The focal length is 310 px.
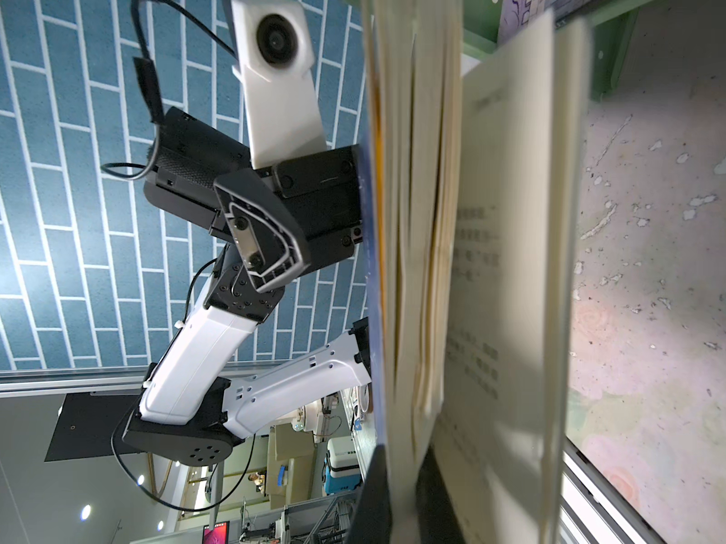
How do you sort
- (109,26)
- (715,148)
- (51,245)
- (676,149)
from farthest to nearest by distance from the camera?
(51,245)
(109,26)
(676,149)
(715,148)

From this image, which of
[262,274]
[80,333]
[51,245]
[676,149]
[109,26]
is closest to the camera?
[262,274]

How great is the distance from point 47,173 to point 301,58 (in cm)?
59.5

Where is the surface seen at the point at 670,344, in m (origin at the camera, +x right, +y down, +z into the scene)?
(0.233, 0.051, 0.205)

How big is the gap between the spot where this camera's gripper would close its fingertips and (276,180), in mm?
151

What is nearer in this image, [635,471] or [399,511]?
[399,511]

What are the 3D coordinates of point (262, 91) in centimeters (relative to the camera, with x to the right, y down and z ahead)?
(-5.1, -8.7, 17.0)

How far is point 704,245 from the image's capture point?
19.1cm

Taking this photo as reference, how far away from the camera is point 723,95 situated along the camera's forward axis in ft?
0.622

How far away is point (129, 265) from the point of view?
2.046 ft

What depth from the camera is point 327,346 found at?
435 millimetres

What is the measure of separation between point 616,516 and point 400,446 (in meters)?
0.301

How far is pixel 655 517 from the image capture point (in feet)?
0.670

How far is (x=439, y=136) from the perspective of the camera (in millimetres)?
70

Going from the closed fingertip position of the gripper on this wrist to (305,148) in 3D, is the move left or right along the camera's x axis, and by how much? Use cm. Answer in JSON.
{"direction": "left", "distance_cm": 4.4}

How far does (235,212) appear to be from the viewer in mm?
158

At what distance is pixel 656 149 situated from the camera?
0.738ft

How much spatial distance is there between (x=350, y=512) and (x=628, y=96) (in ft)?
11.482

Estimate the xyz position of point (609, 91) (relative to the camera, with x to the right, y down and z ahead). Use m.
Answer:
(0.228, -0.156, 0.265)

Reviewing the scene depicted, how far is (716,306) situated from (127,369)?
2.975ft

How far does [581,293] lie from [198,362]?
387mm

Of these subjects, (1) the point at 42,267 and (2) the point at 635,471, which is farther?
(1) the point at 42,267

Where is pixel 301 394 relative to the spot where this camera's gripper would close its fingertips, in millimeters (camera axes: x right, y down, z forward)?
(-88, 97, 318)

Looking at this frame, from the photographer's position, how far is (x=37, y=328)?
631 millimetres

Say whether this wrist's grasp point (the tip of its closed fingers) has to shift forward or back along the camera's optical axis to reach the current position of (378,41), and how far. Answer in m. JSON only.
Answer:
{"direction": "back", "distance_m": 0.030}

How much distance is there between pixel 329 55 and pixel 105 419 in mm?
874

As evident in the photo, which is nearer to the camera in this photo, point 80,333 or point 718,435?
point 718,435
